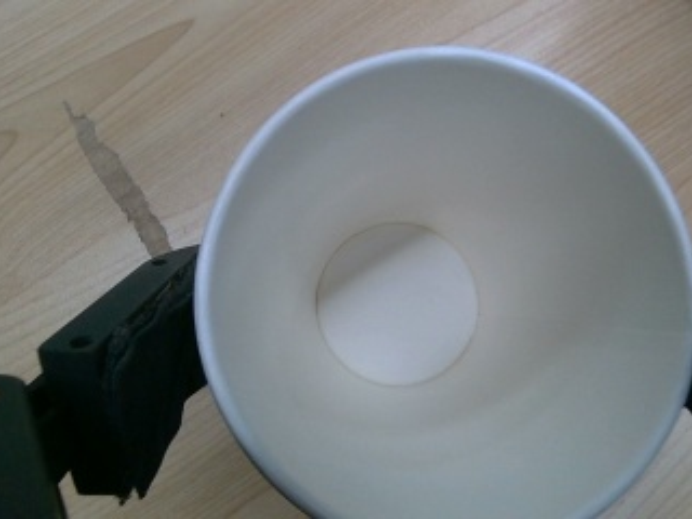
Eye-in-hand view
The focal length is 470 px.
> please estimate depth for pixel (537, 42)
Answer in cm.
Looks like 16.9 cm.
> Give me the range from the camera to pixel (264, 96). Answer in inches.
Estimated at 6.6 in.
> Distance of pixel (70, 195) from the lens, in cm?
16.4 cm or so.
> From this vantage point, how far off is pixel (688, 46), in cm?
That's 16.7 cm.
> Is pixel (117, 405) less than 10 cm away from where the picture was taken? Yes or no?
Yes
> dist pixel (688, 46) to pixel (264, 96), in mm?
Roughly 159 mm in a straight line.
